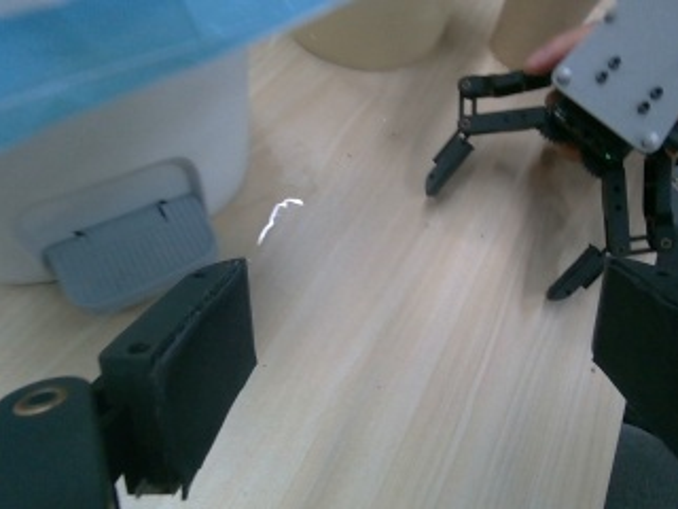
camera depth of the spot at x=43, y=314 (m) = 0.232
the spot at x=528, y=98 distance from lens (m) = 0.327
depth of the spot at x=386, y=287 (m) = 0.262
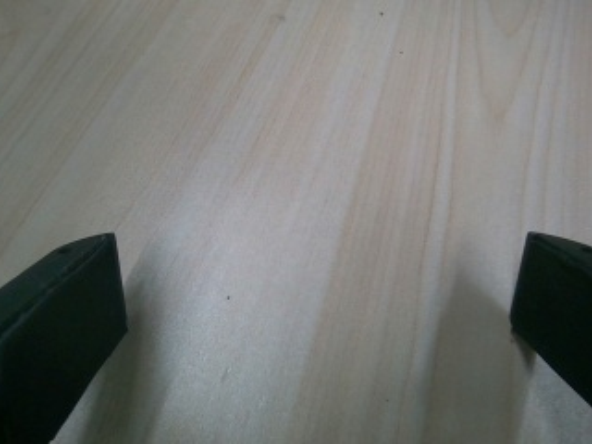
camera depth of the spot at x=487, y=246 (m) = 0.109
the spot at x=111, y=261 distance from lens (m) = 0.078
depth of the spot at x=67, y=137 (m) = 0.118
